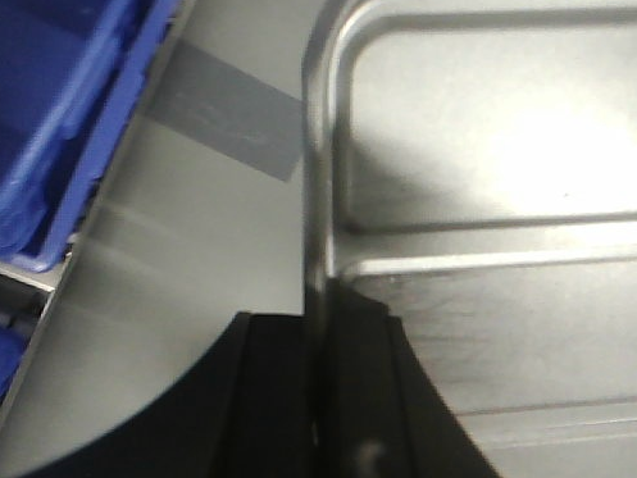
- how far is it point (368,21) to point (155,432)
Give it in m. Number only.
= 0.080
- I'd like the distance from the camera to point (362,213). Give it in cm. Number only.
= 13.4
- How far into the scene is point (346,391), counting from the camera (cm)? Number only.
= 8.4
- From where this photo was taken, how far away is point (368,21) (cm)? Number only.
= 11.5
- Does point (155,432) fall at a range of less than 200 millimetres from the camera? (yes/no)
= yes
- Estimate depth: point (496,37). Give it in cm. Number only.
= 12.6
